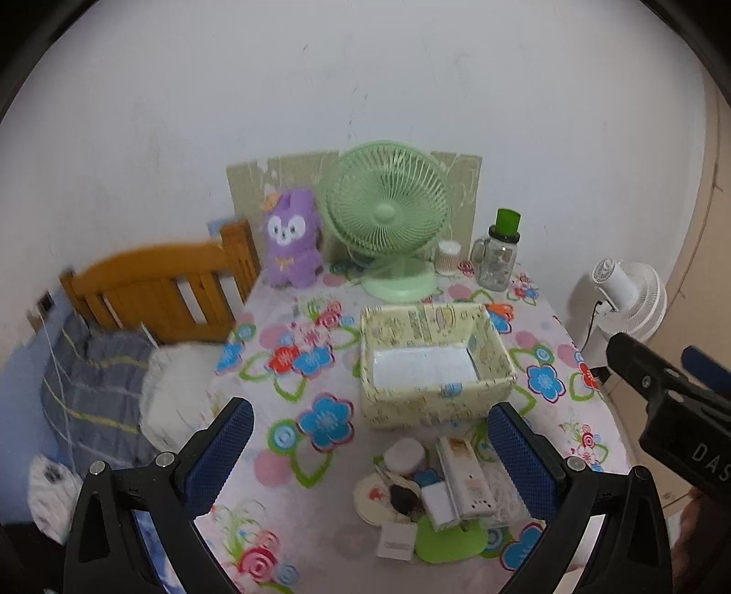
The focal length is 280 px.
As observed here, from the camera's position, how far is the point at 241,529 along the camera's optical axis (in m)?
0.255

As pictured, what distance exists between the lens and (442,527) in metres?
0.243

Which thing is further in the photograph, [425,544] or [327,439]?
[327,439]

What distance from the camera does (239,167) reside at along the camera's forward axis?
1.735 ft

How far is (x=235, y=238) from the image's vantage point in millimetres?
606

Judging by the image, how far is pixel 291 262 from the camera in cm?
58.6

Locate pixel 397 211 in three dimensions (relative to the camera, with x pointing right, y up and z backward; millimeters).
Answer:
(44, 165, -406)

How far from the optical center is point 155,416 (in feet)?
1.434

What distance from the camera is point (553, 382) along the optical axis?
408 millimetres

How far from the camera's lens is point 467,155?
530 millimetres

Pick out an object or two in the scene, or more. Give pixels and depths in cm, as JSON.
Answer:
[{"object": "wooden bed headboard", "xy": [155, 283], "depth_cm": 67.5}]

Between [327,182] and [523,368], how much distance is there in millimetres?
458

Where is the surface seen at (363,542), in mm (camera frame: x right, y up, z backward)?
(-6, -262, -255)

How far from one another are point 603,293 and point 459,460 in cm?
69.4

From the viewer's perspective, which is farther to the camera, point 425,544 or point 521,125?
point 521,125

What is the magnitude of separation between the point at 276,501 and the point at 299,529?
5.0cm

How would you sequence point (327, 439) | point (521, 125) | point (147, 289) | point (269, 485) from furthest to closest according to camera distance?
point (147, 289)
point (521, 125)
point (327, 439)
point (269, 485)

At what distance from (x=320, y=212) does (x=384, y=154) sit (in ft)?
0.884
